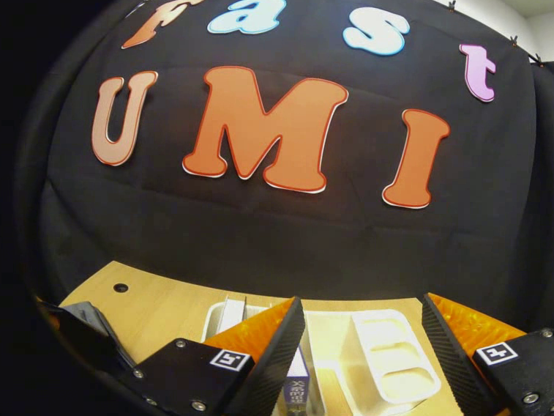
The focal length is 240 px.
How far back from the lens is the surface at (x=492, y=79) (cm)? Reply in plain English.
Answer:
From the viewpoint of this photo, the surface at (x=492, y=79) is 43.8 centimetres away.
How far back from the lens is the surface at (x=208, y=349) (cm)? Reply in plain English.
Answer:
From the viewpoint of this photo, the surface at (x=208, y=349) is 8.2 centimetres away.
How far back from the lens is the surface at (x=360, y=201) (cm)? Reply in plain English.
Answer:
From the viewpoint of this photo, the surface at (x=360, y=201) is 57.0 centimetres away.
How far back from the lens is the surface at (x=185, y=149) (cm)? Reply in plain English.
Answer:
From the viewpoint of this photo, the surface at (x=185, y=149) is 55.2 centimetres away.
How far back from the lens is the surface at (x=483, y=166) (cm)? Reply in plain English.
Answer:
From the viewpoint of this photo, the surface at (x=483, y=166) is 52.7 centimetres away.
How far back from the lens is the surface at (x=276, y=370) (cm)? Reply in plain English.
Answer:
From the viewpoint of this photo, the surface at (x=276, y=370) is 8.4 centimetres away.
